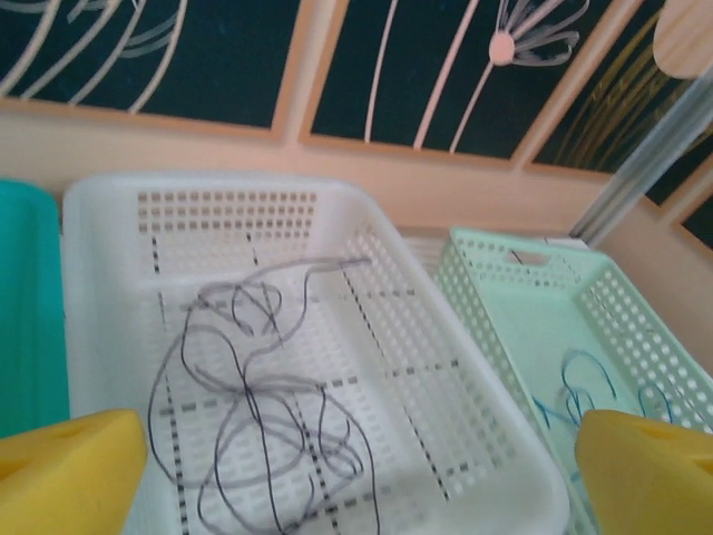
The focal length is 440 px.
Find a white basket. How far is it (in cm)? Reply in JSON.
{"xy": [99, 201], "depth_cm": 33.3}
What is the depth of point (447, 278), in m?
0.500
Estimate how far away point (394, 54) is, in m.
0.447
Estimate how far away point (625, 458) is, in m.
0.078
